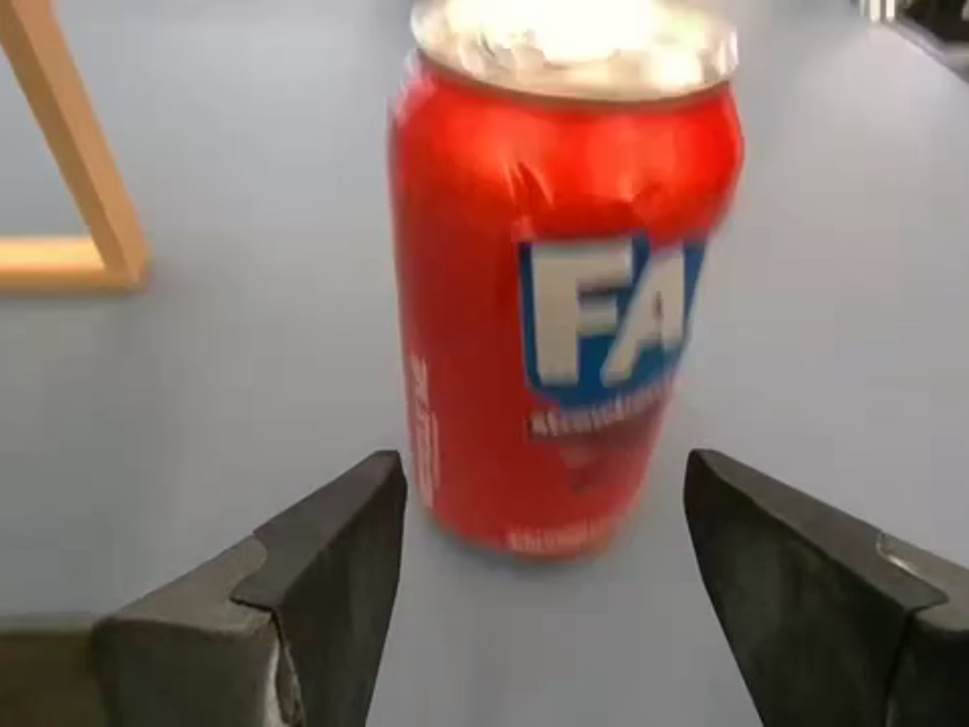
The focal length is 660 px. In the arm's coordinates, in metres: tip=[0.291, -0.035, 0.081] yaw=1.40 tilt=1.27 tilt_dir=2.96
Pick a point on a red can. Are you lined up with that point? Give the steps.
Red can: at (566, 144)
Going straight down, the gripper lands at: (521, 675)
Gap right in the image ≈ 0.001 m
Gap up in the image ≈ 0.020 m
Image right, in the arm's axes = (cos(yaw), sin(yaw)) = (cos(1.40), sin(1.40)) = (0.170, 0.985)
Image up, in the arm's axes = (-sin(yaw), cos(yaw)) = (-0.985, 0.170)
Move = gap right · image right + gap up · image up = 0.001 · (0.170, 0.985) + 0.020 · (-0.985, 0.170) = (-0.020, 0.004) m
Goal = tip + move = (0.291, -0.035) + (-0.020, 0.004) = (0.271, -0.031) m
Length of the move = √((-0.020)² + 0.004²) = 0.02040 m
Lined up (within 0.02 m)? 0.02040 ≥ 0.02, so no
